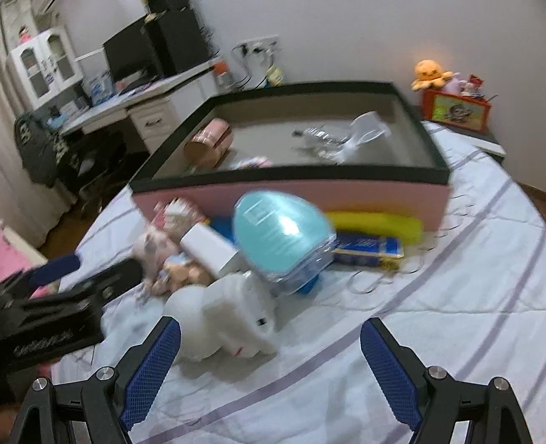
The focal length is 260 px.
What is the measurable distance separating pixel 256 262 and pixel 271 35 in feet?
4.623

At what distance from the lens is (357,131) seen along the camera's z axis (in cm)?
22.6

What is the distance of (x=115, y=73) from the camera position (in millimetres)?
1333

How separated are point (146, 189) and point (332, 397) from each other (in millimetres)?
221

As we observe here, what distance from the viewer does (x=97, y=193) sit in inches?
65.72

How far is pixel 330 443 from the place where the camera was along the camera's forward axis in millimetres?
95

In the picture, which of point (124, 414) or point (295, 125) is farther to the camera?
point (295, 125)

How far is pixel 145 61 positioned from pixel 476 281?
1.774 m

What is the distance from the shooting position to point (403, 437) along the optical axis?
86mm

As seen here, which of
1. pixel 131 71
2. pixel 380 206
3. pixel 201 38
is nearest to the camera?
pixel 380 206

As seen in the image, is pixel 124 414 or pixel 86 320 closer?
pixel 124 414

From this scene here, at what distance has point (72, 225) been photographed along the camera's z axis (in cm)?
172.3

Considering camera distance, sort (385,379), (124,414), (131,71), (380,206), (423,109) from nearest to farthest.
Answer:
1. (124,414)
2. (385,379)
3. (380,206)
4. (423,109)
5. (131,71)

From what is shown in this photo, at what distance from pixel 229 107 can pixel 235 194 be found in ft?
0.785

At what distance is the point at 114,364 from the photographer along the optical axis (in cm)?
14.4

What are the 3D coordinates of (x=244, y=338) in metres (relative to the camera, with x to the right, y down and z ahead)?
(-0.014, 0.059, 0.120)

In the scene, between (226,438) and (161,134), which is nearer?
(226,438)

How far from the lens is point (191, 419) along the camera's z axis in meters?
0.115

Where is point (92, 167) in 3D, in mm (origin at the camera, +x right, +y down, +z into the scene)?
(-1237, -420, 1447)

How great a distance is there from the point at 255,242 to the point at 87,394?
118mm

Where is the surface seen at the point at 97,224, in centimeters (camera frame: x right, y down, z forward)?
(-23.1, -0.4, 28.5)

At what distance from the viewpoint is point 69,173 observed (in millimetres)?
1372

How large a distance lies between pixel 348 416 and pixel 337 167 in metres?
0.153
